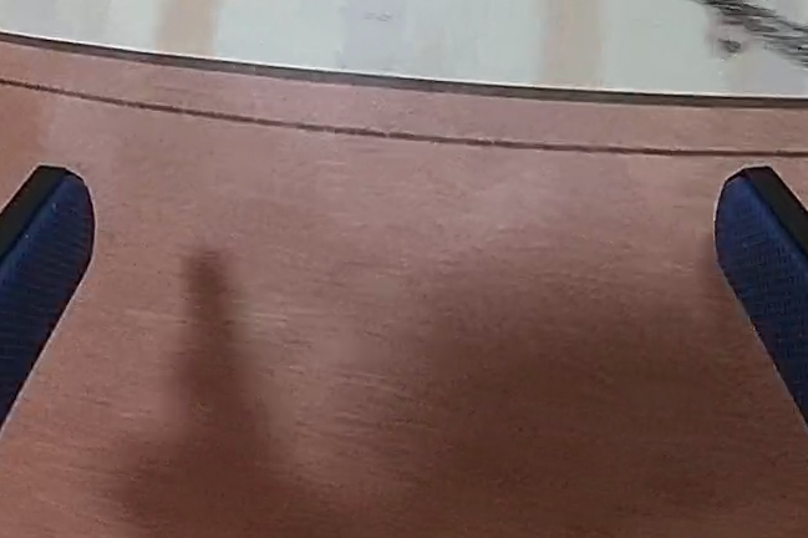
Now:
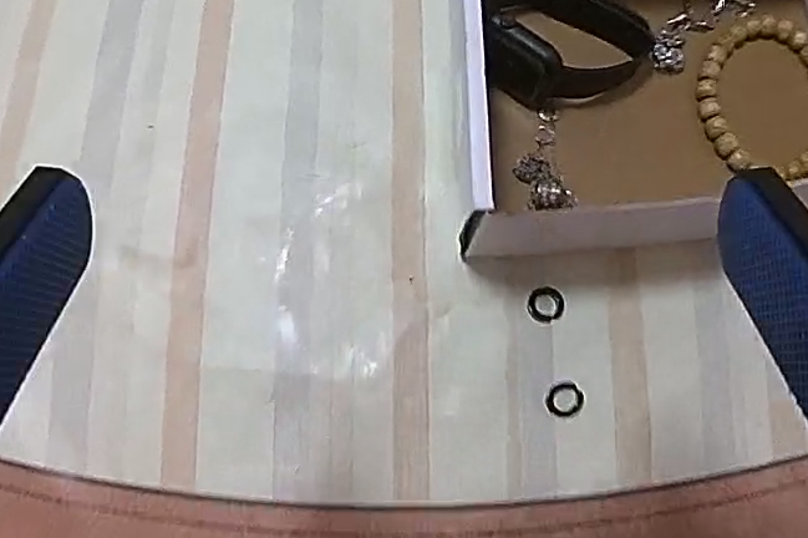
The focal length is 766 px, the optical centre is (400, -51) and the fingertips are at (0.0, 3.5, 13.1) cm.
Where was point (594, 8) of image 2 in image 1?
out of view
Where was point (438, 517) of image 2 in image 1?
[613, 115]
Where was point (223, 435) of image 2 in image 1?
out of view
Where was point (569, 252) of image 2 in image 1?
out of view
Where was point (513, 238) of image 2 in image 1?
out of view
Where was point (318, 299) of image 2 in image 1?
out of view
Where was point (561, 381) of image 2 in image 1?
out of view
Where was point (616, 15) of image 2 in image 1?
out of view
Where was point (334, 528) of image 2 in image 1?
[437, 126]
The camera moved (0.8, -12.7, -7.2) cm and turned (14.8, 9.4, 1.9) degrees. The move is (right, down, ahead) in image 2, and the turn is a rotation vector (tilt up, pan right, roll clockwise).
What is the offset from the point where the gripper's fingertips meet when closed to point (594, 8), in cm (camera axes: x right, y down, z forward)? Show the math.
Match in image 1: out of view, so can't triangulate
Depth by eye ≈ 31.2 cm
Right of the camera ≈ 8.1 cm
Down from the camera ≈ 2.4 cm
From the fingertips = (right, down, depth) − fingertips = (8.1, 2.4, 31.2) − (0.0, 3.5, 13.1) = (8.1, -1.1, 18.1) cm
Between the fingers? no
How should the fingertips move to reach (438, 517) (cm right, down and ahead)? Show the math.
Match in image 1: (613, 115)
Lens distortion: too large to triangulate
Depth by eye ≈ 21.2 cm
Right of the camera ≈ 1.3 cm
Down from the camera ≈ 19.7 cm
From the fingertips = (right, down, depth) − fingertips = (1.3, 19.7, 21.2) − (0.0, 3.5, 13.1) = (1.3, 16.2, 8.1) cm
Between the fingers? no
